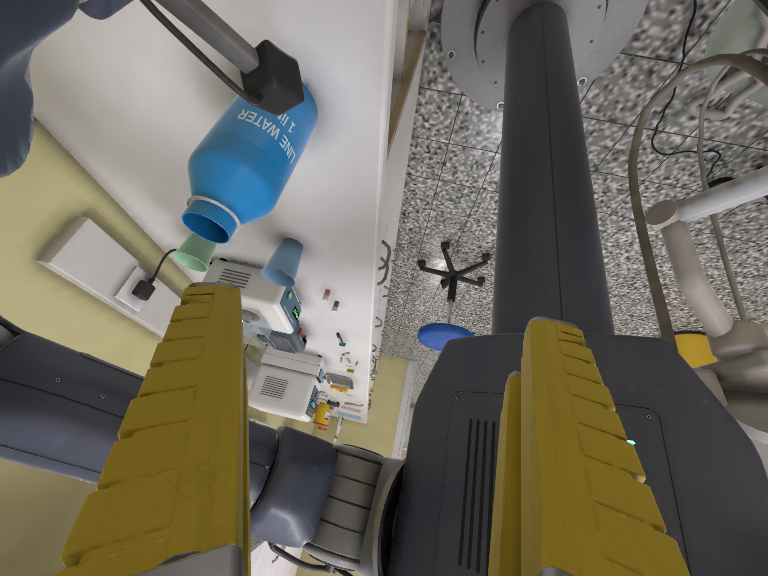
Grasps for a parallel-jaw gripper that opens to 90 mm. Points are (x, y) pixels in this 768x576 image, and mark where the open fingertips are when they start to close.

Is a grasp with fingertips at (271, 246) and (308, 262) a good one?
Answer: No

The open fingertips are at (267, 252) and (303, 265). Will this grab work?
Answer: Yes

